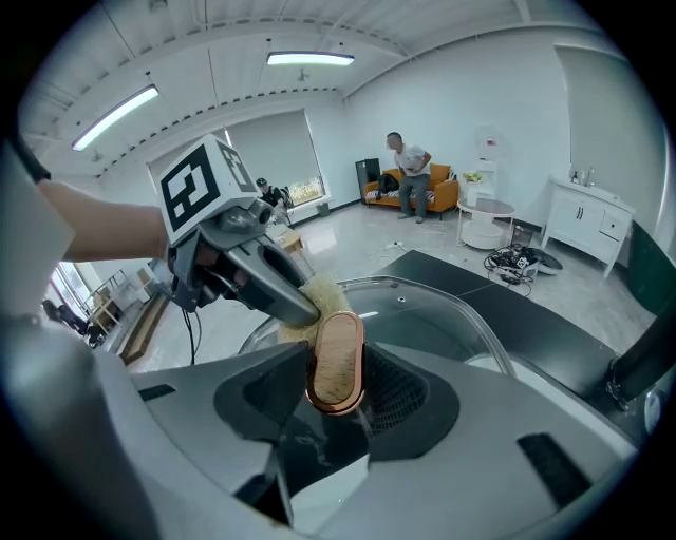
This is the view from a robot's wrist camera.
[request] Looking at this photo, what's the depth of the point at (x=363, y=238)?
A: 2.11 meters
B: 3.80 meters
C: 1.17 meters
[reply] A
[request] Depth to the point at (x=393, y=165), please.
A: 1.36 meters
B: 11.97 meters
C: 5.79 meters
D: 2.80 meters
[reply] D
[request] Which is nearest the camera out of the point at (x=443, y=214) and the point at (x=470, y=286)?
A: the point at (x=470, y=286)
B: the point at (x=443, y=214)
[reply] A
